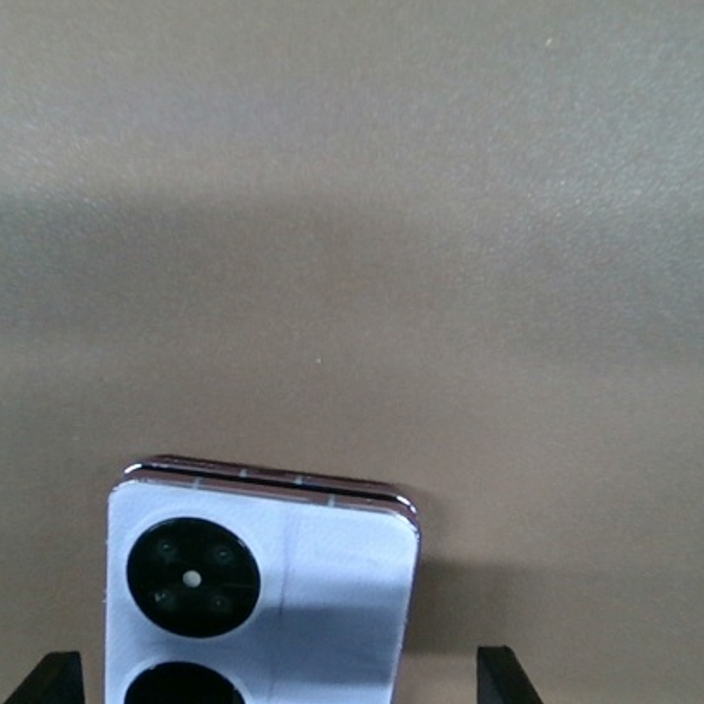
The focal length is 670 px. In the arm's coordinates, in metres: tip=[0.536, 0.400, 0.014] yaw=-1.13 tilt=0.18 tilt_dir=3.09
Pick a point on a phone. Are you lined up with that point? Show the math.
Phone: at (261, 630)
Going straight down, the gripper lands at: (281, 657)
Error right in the picture: about -0.005 m
Error up in the picture: about 0.008 m
Picture right, in the arm's axes = (cos(yaw), sin(yaw)) = (cos(-1.13), sin(-1.13)) = (0.427, -0.904)
Picture up, in the arm's axes = (-sin(yaw), cos(yaw)) = (0.904, 0.427)
Move = error right * picture right + error up * picture up = -0.005 * (0.427, -0.904) + 0.008 * (0.904, 0.427) = (0.005, 0.008) m
New position = tip + move = (0.536, 0.400) + (0.005, 0.008) = (0.541, 0.408) m
Length of the move = sqrt(0.005^2 + 0.008^2) = 0.009 m
Lined up (within 0.02 m)? 0.009 < 0.02, so yes
